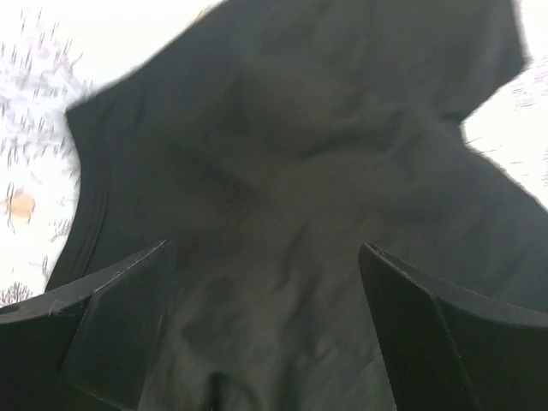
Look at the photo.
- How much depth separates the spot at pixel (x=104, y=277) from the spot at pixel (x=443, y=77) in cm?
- roughly 13.3 centimetres
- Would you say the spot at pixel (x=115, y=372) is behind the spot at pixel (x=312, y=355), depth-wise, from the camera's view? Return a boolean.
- false
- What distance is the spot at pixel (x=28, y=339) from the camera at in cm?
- roughly 6.1 centimetres
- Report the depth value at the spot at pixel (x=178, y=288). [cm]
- roughly 20.7 centimetres
